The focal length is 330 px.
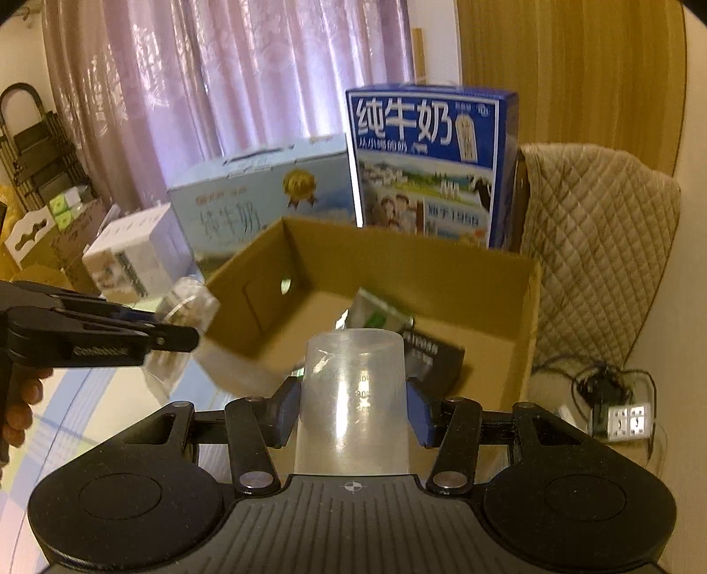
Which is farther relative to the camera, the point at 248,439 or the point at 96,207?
the point at 96,207

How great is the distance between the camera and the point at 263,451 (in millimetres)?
67

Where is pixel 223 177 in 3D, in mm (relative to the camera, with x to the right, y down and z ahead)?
(-177, -176, 404)

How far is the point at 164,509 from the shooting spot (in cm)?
4.3

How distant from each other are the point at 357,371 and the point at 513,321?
0.999ft

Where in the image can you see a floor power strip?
[628,422]

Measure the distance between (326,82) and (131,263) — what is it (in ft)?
3.371

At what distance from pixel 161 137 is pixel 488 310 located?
61.77 inches

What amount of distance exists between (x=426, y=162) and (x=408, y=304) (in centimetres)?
19.0

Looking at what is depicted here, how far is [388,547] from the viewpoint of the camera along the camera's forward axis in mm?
41

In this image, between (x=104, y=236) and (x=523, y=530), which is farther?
(x=104, y=236)

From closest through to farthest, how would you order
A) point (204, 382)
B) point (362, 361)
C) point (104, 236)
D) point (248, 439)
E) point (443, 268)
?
point (248, 439) < point (362, 361) < point (443, 268) < point (204, 382) < point (104, 236)

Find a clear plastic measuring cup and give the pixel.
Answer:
[354,393]

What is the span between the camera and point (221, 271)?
357 mm

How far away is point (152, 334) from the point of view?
0.158 metres

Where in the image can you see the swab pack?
(181, 322)

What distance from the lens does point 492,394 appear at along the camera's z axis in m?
0.338

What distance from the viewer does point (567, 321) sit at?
1.924 ft

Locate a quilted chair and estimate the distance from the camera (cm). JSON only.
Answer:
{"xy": [601, 239], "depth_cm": 47.0}

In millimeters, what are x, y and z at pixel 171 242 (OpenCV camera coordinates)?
(-336, -117, 538)

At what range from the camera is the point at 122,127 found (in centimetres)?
115.2
